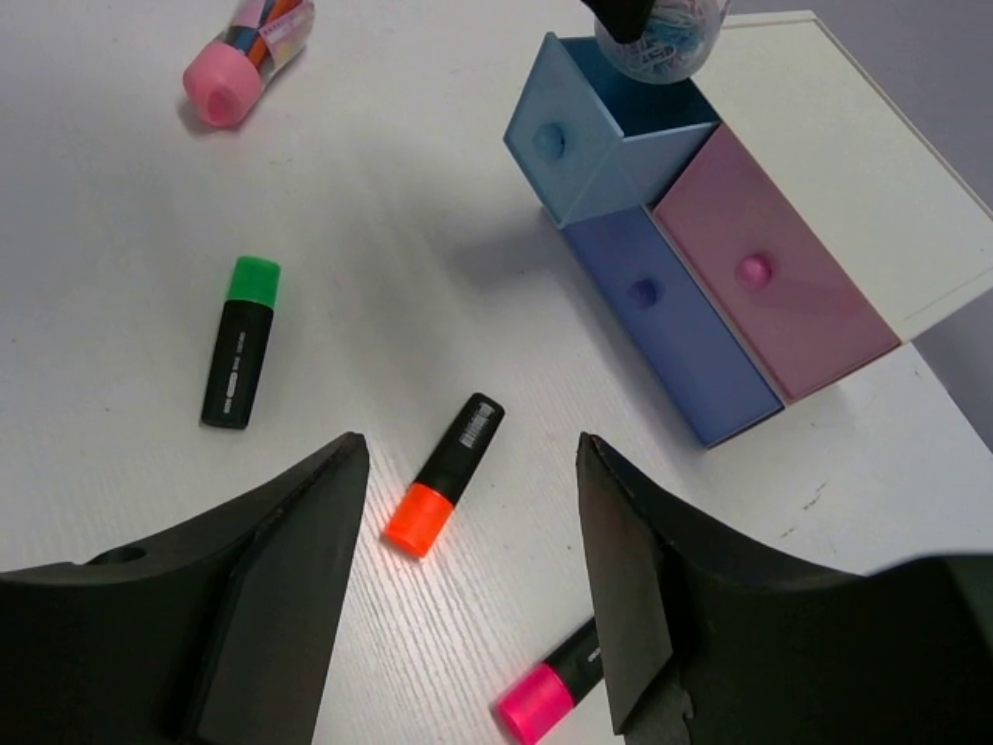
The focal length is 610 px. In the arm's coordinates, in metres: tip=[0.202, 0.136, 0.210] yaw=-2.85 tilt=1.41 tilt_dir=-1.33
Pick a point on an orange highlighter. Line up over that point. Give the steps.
Orange highlighter: pixel (429, 503)
Where the gripper would land: (358, 592)
Error right in the picture ≈ 0.029 m
Error up in the picture ≈ 0.045 m
Picture right, in the arm's axes = (cos(yaw), sin(yaw)) = (cos(-2.85), sin(-2.85)) = (-0.958, -0.287)
Picture up, in the arm's axes = (-sin(yaw), cos(yaw)) = (0.287, -0.958)
Move = error right × picture right + error up × picture up = 0.029 × (-0.958, -0.287) + 0.045 × (0.287, -0.958) = (-0.015, -0.051) m
Goal = tip + move = (0.202, 0.136) + (-0.015, -0.051) = (0.187, 0.085) m
Distance to move = √((-0.015)² + (-0.051)²) = 0.053 m
Lined up to begin with (within 0.02 m)? 0.053 ≥ 0.02, so no
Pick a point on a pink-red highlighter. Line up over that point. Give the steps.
Pink-red highlighter: pixel (553, 689)
Where the gripper would land: (358, 592)
Error right in the picture ≈ 0.101 m
Error up in the picture ≈ -0.044 m
Picture right, in the arm's axes = (cos(yaw), sin(yaw)) = (cos(-2.85), sin(-2.85)) = (-0.958, -0.287)
Picture up, in the arm's axes = (-sin(yaw), cos(yaw)) = (0.287, -0.958)
Move = error right × picture right + error up × picture up = 0.101 × (-0.958, -0.287) + (-0.044) × (0.287, -0.958) = (-0.109, 0.013) m
Goal = tip + move = (0.202, 0.136) + (-0.109, 0.013) = (0.093, 0.149) m
Distance to move = √((-0.109)² + 0.013²) = 0.110 m
Lined up to begin with (within 0.02 m)? 0.110 ≥ 0.02, so no
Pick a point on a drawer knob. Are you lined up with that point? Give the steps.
Drawer knob: pixel (550, 138)
Where the gripper would land: (358, 592)
Error right in the picture ≈ 0.060 m
Error up in the picture ≈ 0.223 m
Picture right, in the arm's axes = (cos(yaw), sin(yaw)) = (cos(-2.85), sin(-2.85)) = (-0.958, -0.287)
Picture up, in the arm's axes = (-sin(yaw), cos(yaw)) = (0.287, -0.958)
Move = error right × picture right + error up × picture up = 0.060 × (-0.958, -0.287) + 0.223 × (0.287, -0.958) = (0.007, -0.231) m
Goal = tip + move = (0.202, 0.136) + (0.007, -0.231) = (0.209, -0.095) m
Distance to move = √(0.007² + (-0.231)²) = 0.231 m
Lined up (within 0.02 m)? 0.231 ≥ 0.02, so no
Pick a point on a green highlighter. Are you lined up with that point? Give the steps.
Green highlighter: pixel (250, 306)
Where the gripper would land: (358, 592)
Error right in the picture ≈ -0.083 m
Error up in the picture ≈ 0.148 m
Picture right, in the arm's axes = (cos(yaw), sin(yaw)) = (cos(-2.85), sin(-2.85)) = (-0.958, -0.287)
Picture up, in the arm's axes = (-sin(yaw), cos(yaw)) = (0.287, -0.958)
Move = error right × picture right + error up × picture up = -0.083 × (-0.958, -0.287) + 0.148 × (0.287, -0.958) = (0.122, -0.118) m
Goal = tip + move = (0.202, 0.136) + (0.122, -0.118) = (0.324, 0.018) m
Distance to move = √(0.122² + (-0.118)²) = 0.170 m
Lined up (within 0.02 m)? 0.170 ≥ 0.02, so no
